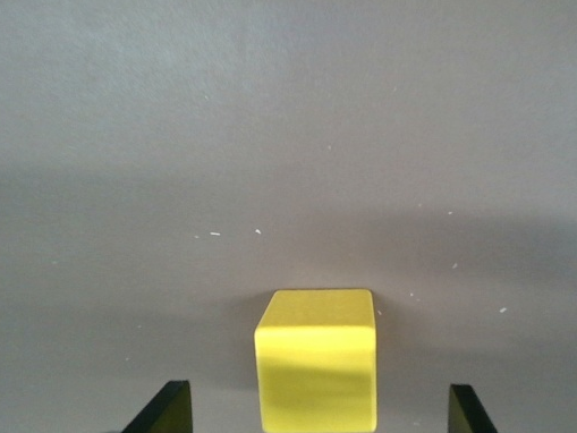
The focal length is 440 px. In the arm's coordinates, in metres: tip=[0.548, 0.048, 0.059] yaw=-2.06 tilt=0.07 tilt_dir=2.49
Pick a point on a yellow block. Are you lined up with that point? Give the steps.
Yellow block: pixel (317, 359)
Spot straight below the gripper: (326, 375)
Offset right in the image ≈ -0.003 m
Offset up in the image ≈ 0.006 m
Image right, in the arm's axes = (cos(yaw), sin(yaw)) = (cos(-2.06), sin(-2.06)) = (-0.470, -0.883)
Image up, in the arm's axes = (-sin(yaw), cos(yaw)) = (0.883, -0.470)
Move = offset right × image right + offset up × image up = -0.003 × (-0.470, -0.883) + 0.006 × (0.883, -0.470) = (0.007, 0.000) m
New position = tip + move = (0.548, 0.048) + (0.007, 0.000) = (0.555, 0.048) m
Length of the move = √(0.007² + 0.000²) = 0.007 m
Lined up (within 0.02 m)? 0.007 < 0.02, so yes
